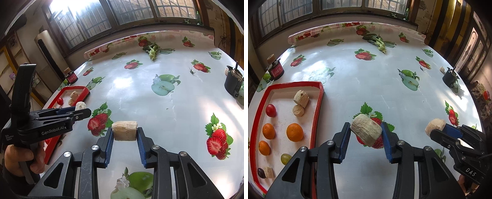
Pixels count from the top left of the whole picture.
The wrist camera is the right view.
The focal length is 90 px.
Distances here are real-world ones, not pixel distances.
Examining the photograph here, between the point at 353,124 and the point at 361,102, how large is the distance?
0.094 m

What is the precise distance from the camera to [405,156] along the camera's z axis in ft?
0.192

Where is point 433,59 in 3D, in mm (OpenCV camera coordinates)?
(378, -228, 385)

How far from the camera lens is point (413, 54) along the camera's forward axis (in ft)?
1.209

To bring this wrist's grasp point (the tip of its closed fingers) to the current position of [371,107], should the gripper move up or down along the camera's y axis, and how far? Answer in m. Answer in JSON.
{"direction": "up", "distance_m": 0.020}

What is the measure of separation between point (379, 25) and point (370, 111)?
0.502 m

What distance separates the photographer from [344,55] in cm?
29.9

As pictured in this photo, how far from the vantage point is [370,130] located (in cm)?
10.3

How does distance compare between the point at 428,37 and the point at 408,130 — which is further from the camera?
the point at 428,37

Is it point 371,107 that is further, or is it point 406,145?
point 371,107

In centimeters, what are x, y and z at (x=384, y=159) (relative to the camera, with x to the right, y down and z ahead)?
(3.4, 10.2, 13.8)

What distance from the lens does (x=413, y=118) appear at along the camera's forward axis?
186mm

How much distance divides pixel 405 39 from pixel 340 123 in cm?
61.1

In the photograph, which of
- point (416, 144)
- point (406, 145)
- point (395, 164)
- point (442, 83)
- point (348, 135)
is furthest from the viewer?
point (442, 83)

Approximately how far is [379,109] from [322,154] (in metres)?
0.149

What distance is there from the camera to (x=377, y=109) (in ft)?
0.632

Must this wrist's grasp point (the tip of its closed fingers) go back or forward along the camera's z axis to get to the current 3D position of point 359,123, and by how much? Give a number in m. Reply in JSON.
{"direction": "back", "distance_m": 0.024}

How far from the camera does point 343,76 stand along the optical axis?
0.781ft

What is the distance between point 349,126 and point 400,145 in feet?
0.209

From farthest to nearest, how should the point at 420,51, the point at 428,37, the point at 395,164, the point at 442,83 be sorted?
the point at 428,37, the point at 420,51, the point at 442,83, the point at 395,164

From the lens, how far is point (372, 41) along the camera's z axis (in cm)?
36.3

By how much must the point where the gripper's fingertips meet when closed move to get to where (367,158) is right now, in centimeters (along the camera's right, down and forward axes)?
(0.5, 6.3, 0.8)

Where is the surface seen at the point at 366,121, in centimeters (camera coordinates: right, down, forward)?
(0.2, 2.4, 10.9)

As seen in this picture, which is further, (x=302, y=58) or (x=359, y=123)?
(x=302, y=58)

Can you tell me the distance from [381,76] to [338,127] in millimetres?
171

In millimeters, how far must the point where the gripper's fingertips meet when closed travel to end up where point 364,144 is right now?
47

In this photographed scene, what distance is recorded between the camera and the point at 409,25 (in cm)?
88.2
